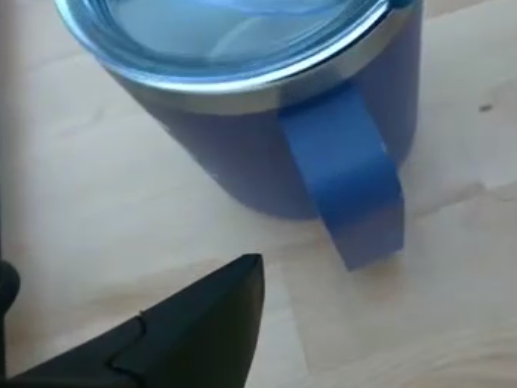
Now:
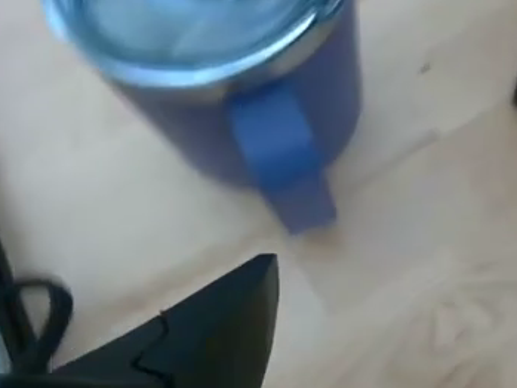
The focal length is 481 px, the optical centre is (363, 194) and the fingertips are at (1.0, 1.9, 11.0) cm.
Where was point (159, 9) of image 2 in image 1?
[193, 10]
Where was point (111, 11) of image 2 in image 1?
[136, 16]
